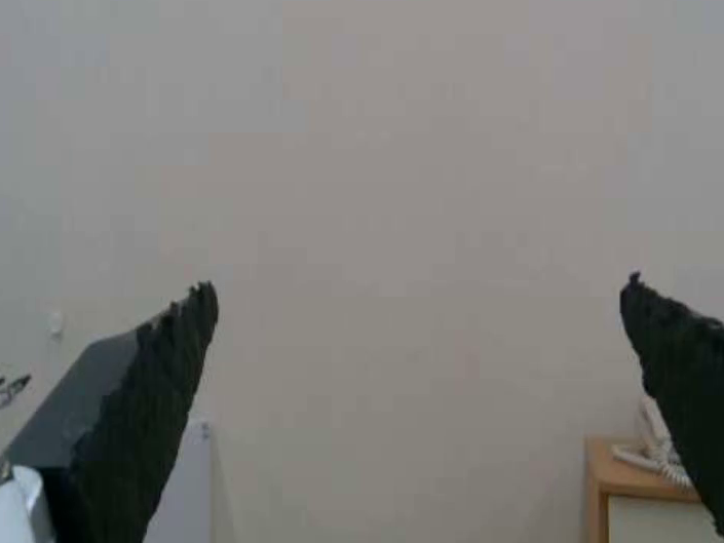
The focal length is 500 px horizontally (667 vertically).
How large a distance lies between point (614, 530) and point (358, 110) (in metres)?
0.893

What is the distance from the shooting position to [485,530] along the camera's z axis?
3.674 ft

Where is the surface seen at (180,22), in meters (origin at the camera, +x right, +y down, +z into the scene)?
(-0.525, -0.542, 1.497)

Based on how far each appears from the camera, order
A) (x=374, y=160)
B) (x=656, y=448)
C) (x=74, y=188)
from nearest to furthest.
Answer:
(x=656, y=448) → (x=374, y=160) → (x=74, y=188)

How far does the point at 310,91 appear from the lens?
4.317 ft

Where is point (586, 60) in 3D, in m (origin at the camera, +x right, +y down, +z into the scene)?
(0.476, -0.334, 1.047)

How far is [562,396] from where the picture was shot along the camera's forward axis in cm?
105.7

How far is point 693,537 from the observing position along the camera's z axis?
657mm

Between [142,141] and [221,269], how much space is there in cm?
41.8

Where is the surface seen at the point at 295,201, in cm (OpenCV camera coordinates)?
(-17.3, -13.6, 133.2)

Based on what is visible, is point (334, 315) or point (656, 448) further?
point (334, 315)

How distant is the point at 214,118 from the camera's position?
4.729 ft

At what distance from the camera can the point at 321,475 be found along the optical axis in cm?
129.3

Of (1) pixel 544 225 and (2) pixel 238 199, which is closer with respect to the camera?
(1) pixel 544 225

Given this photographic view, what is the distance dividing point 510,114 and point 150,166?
41.58 inches

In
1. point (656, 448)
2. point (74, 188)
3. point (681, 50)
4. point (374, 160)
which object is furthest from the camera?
point (74, 188)

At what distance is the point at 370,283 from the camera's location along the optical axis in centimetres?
124.2

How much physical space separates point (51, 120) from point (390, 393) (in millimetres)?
1346

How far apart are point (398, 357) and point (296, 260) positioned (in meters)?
0.340

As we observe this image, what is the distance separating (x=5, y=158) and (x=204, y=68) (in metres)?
0.880

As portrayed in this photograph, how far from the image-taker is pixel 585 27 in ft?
3.436

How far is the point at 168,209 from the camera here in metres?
1.505

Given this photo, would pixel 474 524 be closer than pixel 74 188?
Yes
